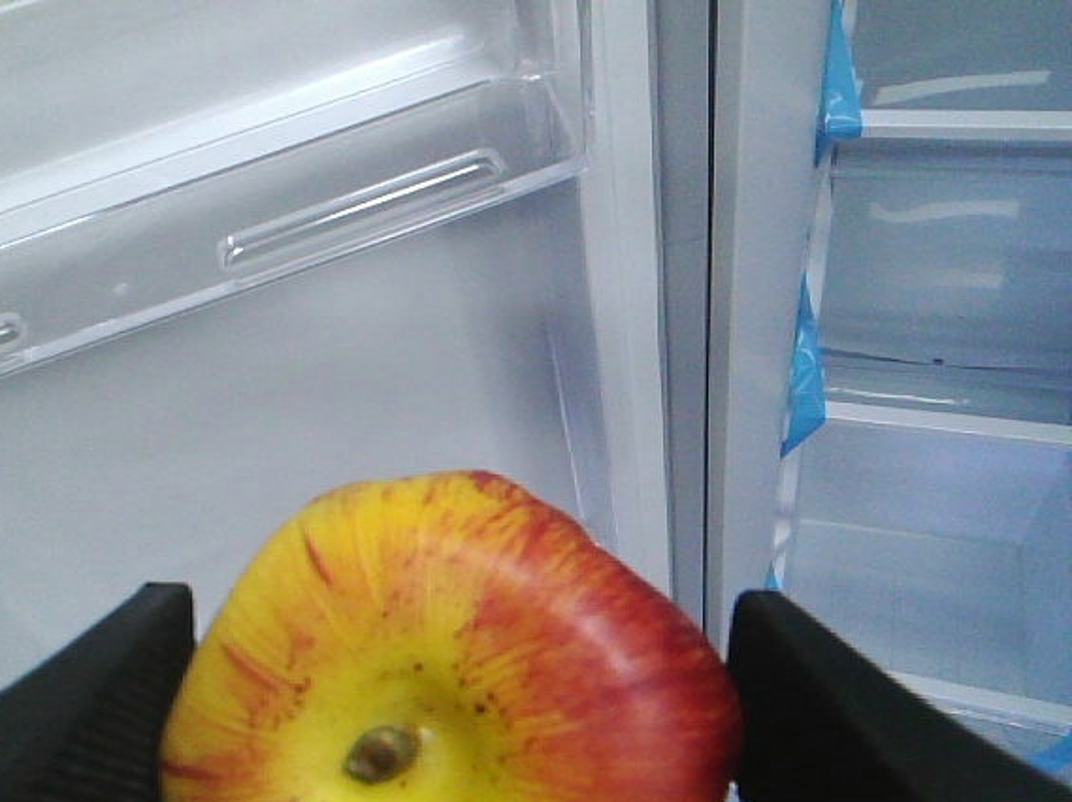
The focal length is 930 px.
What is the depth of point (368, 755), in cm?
9.8
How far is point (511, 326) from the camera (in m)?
0.398
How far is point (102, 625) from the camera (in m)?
0.105
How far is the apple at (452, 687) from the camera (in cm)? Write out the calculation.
Actual span: about 6.0 cm
Edges: (181, 687), (731, 687)
Span in the image = 731 - 181 = 550 px
Depth = focal length * actual span / span in the image = 930 * 6.0 / 550 = 10.1 cm
